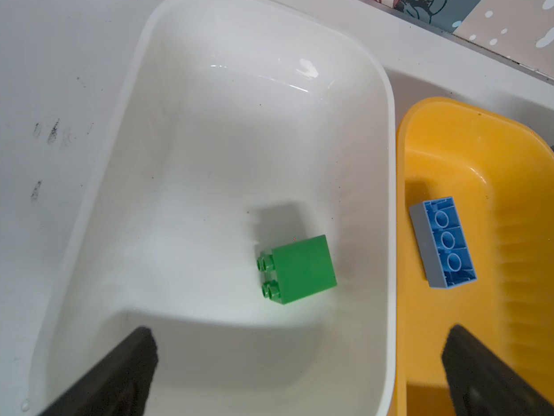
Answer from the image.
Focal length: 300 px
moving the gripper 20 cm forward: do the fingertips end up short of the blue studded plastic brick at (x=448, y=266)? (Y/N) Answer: N
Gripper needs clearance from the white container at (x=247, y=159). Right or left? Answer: right
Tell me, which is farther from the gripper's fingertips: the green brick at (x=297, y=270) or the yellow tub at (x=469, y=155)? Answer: the yellow tub
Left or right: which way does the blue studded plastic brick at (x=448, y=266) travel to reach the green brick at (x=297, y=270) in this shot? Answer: left
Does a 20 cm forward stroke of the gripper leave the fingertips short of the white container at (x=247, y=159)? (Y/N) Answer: N
